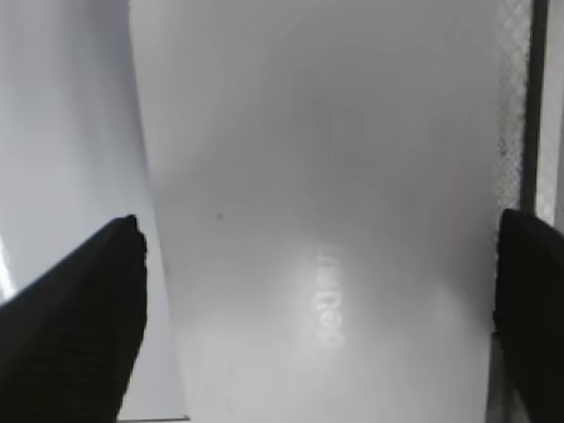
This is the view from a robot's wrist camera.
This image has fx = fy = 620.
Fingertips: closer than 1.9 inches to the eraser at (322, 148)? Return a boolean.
True
